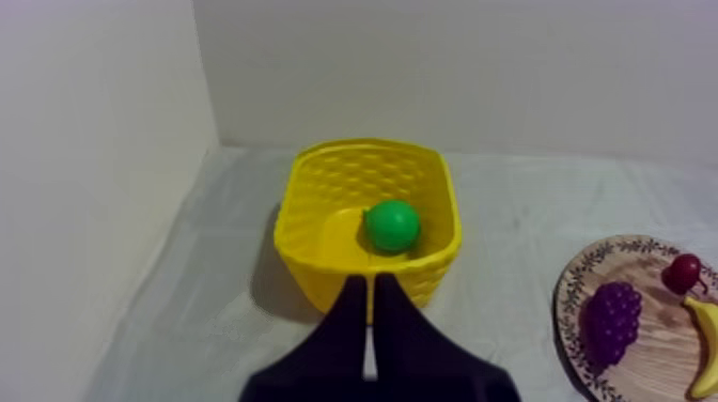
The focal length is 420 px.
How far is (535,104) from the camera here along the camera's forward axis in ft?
2.161

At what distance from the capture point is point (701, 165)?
2.234 feet

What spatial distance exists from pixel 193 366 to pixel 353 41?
519 mm

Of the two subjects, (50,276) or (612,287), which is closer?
(50,276)

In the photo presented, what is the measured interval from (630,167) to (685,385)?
1.563 ft

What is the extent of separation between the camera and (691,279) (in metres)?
0.423

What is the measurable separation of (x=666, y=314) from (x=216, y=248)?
63.0 cm

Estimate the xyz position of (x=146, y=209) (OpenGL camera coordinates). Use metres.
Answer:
(-0.296, -0.006, -0.523)

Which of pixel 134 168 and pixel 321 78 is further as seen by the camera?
pixel 321 78

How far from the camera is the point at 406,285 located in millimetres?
398

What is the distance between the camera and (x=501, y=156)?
72.2 centimetres

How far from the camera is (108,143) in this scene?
421mm

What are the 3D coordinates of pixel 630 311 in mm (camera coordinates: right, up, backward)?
(308, -121, -382)

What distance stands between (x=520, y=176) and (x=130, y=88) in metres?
0.617

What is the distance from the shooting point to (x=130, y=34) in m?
0.432

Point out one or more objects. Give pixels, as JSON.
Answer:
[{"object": "yellow basket", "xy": [321, 262]}]

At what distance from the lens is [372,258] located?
0.538m

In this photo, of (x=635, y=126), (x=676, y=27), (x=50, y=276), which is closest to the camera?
(x=50, y=276)
